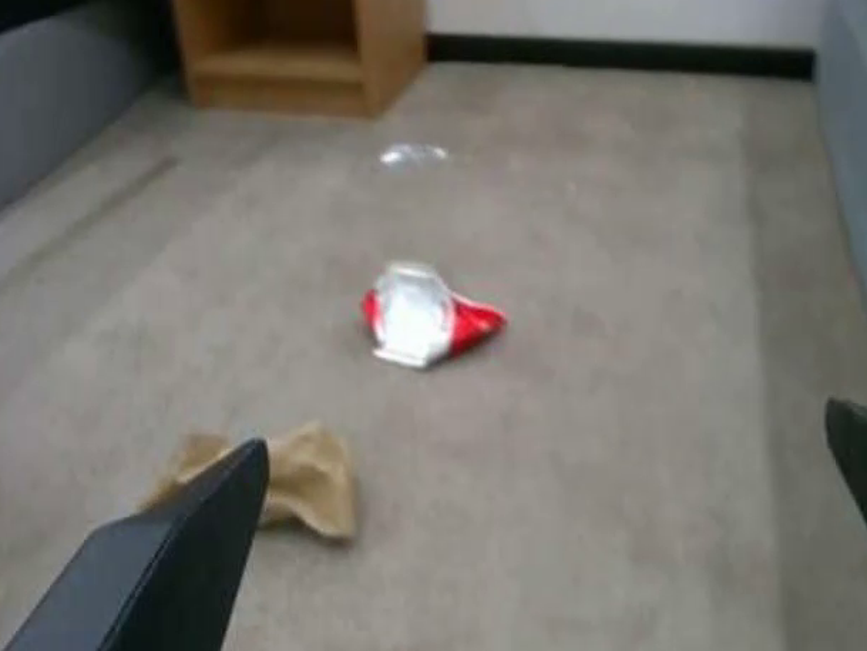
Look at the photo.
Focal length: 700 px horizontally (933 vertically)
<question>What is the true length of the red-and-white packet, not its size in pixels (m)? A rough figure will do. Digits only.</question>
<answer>0.12</answer>
